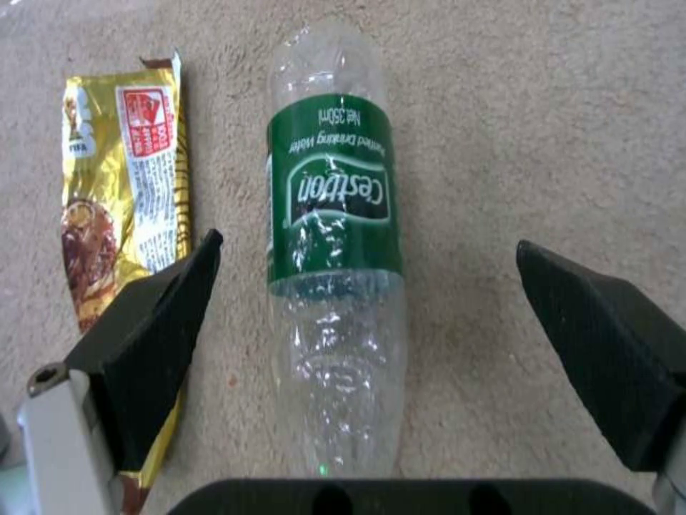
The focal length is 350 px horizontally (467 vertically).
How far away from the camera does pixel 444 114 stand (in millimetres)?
197

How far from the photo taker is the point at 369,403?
0.141 m

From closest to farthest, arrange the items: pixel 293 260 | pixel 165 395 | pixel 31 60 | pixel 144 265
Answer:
pixel 165 395, pixel 293 260, pixel 144 265, pixel 31 60

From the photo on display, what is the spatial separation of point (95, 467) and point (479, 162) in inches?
7.19

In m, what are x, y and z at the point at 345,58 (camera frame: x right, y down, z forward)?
(0.000, -0.065, 0.150)

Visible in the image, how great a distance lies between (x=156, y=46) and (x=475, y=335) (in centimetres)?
27.1

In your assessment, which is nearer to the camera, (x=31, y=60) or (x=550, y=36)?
(x=550, y=36)

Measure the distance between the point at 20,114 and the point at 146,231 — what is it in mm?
179

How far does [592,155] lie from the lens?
0.571 ft

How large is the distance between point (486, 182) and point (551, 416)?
89 mm

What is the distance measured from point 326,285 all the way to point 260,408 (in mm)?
81

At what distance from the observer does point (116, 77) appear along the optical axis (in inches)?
8.64

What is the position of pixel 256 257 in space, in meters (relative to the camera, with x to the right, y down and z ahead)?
(-0.052, -0.001, 0.204)

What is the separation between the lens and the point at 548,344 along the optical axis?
0.159m

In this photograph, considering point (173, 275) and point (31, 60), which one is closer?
point (173, 275)

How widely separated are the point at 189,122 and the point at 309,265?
0.522 ft

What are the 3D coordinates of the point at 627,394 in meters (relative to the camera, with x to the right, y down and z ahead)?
(0.062, 0.022, 0.077)

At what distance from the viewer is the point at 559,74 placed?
187 millimetres

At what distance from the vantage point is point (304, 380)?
138mm

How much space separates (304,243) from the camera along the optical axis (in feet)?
0.433

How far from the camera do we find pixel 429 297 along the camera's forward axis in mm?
176

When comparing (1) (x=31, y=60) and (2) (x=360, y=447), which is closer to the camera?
(2) (x=360, y=447)

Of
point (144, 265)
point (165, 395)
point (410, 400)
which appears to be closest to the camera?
point (165, 395)
